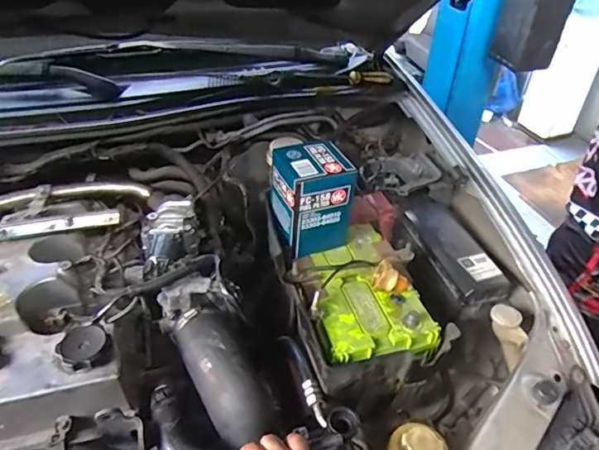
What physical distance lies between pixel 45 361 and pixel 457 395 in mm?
666

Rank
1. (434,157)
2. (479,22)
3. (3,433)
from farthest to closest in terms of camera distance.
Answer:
(479,22)
(434,157)
(3,433)

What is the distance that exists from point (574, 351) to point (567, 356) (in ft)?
0.051

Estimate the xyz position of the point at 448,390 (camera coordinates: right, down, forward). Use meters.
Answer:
(0.270, 0.299, 0.852)

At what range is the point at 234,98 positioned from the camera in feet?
3.119

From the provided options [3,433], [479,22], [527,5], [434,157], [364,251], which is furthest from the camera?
[479,22]

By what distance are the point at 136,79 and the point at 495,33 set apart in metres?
1.516

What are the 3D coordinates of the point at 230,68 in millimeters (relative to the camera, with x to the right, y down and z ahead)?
(-147, -334, 1004)

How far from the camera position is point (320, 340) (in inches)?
26.02

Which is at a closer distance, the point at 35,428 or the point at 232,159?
the point at 35,428

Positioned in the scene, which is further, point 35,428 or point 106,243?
point 106,243

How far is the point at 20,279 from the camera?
26.09 inches

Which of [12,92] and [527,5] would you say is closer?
[12,92]

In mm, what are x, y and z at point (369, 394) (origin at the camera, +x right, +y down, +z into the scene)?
(104, 253, 702)

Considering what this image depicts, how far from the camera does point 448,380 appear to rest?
33.79 inches

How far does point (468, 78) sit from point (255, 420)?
182.4 cm

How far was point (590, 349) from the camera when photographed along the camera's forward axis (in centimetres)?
69.0

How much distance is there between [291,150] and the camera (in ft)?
2.403

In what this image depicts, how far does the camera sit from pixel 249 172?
99.0 centimetres

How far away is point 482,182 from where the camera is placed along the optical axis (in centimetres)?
83.9

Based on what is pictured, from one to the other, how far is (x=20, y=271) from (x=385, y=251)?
1.843 feet

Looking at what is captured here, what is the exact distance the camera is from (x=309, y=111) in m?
1.026

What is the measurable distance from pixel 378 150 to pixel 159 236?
0.580 meters
